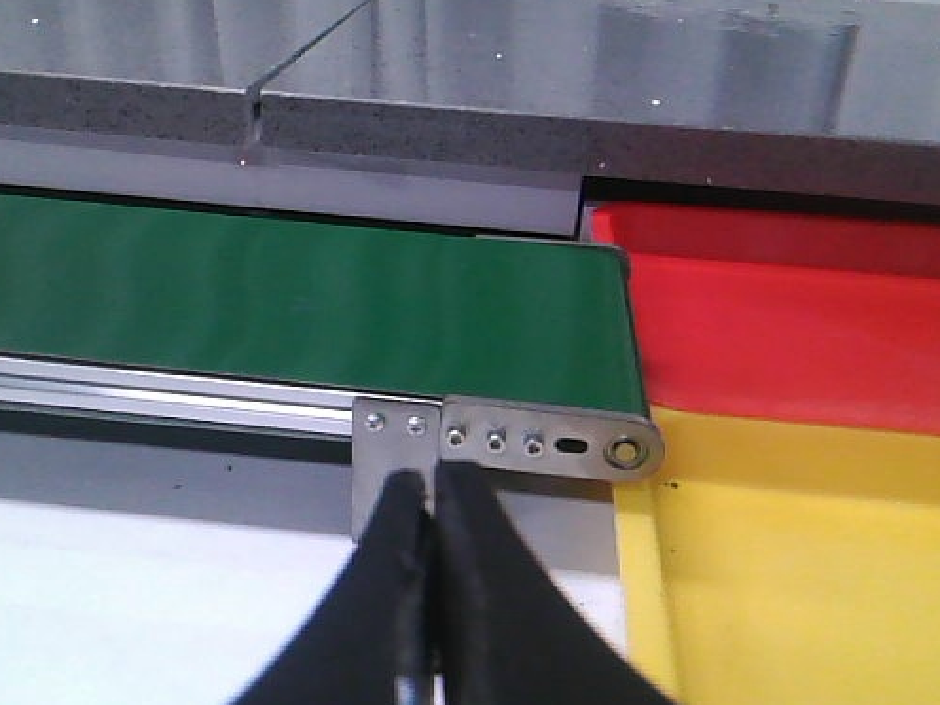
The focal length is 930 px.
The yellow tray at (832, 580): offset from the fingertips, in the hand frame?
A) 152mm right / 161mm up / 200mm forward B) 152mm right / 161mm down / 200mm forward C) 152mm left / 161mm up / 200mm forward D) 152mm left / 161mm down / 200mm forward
B

